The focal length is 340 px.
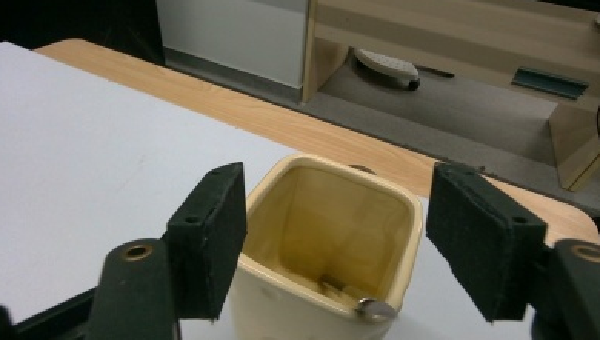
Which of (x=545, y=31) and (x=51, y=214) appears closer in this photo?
(x=51, y=214)

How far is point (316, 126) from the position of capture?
1.425 ft

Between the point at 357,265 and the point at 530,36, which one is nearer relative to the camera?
the point at 357,265

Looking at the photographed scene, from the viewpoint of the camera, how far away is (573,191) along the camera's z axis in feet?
4.220

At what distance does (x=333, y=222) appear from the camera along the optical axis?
20.8 cm

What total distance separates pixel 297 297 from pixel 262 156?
0.776 ft

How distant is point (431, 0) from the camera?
1108 millimetres

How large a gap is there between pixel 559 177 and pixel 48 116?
166.1 cm

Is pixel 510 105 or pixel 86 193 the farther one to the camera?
pixel 510 105

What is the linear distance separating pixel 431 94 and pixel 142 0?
1.422 metres

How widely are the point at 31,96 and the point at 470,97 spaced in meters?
1.883

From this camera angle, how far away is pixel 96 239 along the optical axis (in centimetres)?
26.5

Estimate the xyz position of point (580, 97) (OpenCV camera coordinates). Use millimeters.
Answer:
(935, -241, 1075)

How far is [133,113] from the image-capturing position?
1.291 feet

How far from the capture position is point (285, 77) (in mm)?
1561

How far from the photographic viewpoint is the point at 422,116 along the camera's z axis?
5.277 ft

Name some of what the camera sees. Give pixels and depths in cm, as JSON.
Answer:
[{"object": "cream square-sided ceramic cup", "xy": [330, 236], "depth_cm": 21.6}]

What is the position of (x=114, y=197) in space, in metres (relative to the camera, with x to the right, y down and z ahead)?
(-0.163, 0.024, 0.297)
